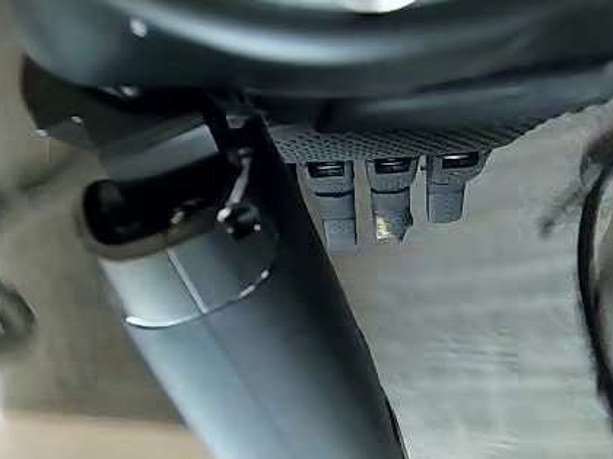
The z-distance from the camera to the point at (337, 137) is 83 millimeters.
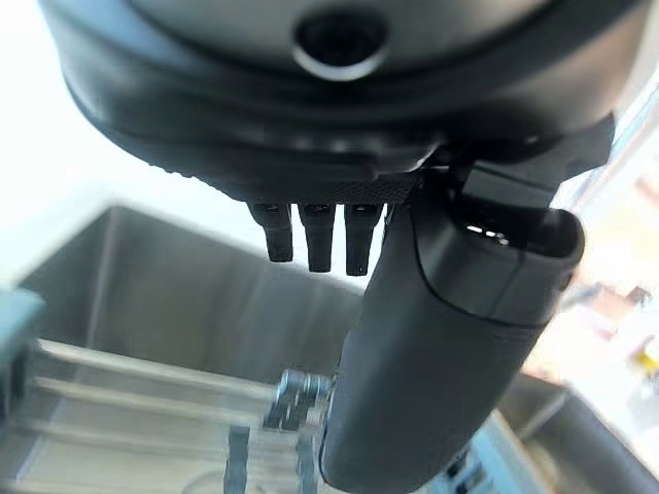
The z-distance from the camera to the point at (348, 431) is 96 millimeters.
